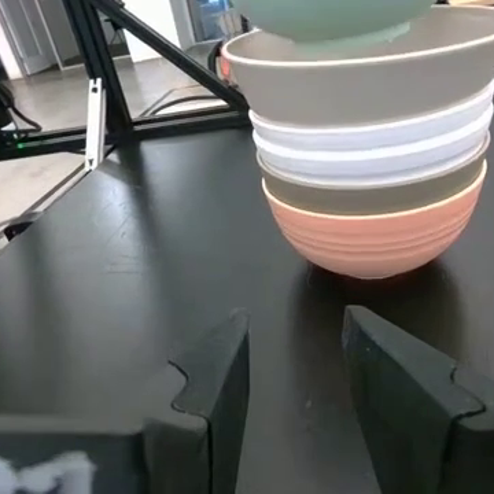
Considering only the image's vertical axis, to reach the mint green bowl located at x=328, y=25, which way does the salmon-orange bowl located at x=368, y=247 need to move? Up
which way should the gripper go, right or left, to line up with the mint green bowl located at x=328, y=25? Right
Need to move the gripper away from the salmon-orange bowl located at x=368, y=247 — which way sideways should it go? Left
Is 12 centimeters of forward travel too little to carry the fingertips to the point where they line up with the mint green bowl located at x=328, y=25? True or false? True
